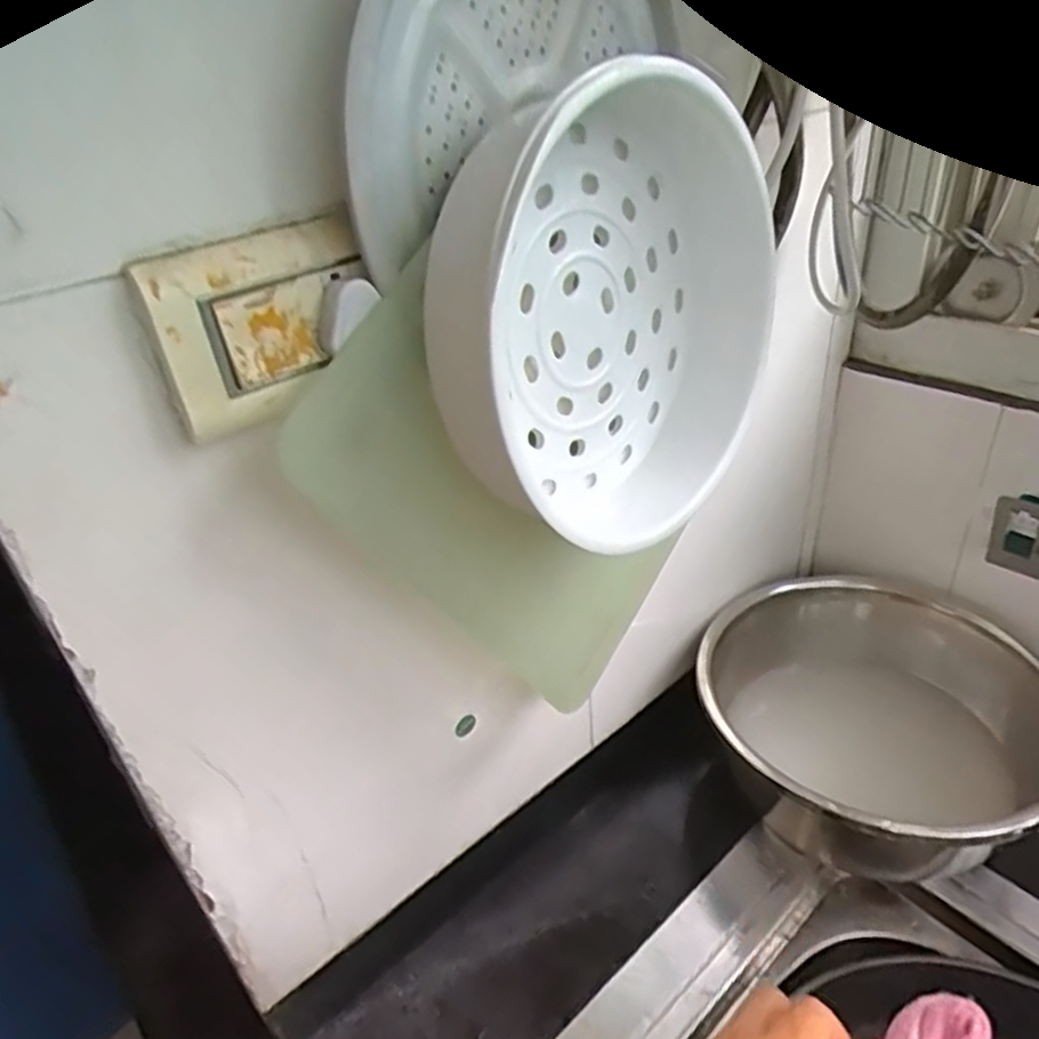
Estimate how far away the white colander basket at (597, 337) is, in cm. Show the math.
Edges: (600, 62), (597, 555)
Physical size ~ 24.8 cm
Size in the image = sqrt((600 - 597)**2 + (555 - 62)**2) = 493 px
Focal length ~ 760 px
Depth = focal length * physical size / size in the image = 760 * 24.8 / 493 = 38.2 cm
